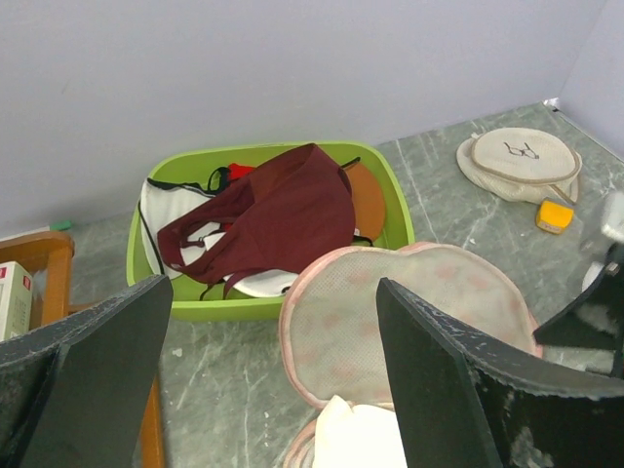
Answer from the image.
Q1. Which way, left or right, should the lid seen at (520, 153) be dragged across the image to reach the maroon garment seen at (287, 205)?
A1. left

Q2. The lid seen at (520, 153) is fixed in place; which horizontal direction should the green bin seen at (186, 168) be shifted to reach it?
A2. right

